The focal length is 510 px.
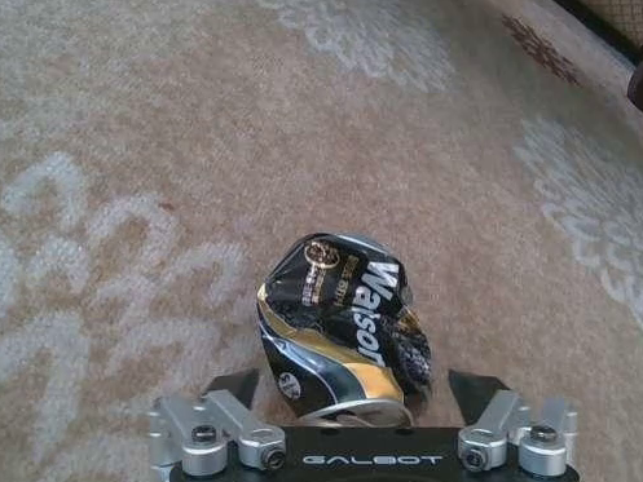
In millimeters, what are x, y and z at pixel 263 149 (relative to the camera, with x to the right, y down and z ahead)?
(-40, -63, 355)

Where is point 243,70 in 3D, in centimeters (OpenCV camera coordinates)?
(-6.1, -13.4, 40.6)

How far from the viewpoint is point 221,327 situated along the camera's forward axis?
249 mm

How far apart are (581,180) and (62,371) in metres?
0.641

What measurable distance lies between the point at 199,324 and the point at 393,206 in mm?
200

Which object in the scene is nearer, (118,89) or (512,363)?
(118,89)

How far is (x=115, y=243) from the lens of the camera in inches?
9.81

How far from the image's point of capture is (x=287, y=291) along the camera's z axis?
0.243 meters

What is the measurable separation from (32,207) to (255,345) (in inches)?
4.87

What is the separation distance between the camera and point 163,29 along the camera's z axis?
0.386 metres

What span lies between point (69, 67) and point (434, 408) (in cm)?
29.5

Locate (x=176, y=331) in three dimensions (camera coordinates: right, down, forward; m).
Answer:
(-0.068, 0.042, 0.236)

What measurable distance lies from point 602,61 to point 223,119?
4.156 ft

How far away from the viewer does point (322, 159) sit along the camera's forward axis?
0.384 meters

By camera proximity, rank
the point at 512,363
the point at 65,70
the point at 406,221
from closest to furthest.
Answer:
the point at 65,70, the point at 512,363, the point at 406,221

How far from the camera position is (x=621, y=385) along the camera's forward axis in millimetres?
397

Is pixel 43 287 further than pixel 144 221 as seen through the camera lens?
No

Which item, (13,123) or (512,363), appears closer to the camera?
(13,123)

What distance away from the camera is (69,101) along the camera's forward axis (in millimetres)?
293

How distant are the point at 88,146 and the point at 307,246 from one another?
13.5 centimetres

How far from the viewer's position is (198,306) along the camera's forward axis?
0.250m

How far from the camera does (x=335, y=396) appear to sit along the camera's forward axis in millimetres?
203

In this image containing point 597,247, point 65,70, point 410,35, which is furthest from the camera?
point 410,35
